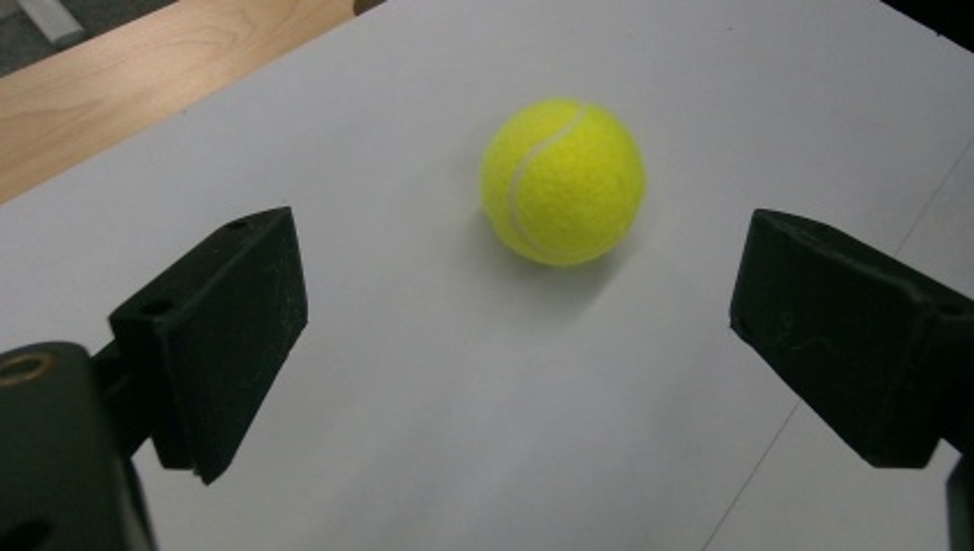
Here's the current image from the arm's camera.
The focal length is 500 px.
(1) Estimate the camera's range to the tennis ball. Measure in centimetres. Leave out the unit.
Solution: 17.6
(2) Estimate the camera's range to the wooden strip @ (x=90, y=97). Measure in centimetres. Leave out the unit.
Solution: 27.0
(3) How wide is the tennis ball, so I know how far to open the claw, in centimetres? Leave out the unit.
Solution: 6.1
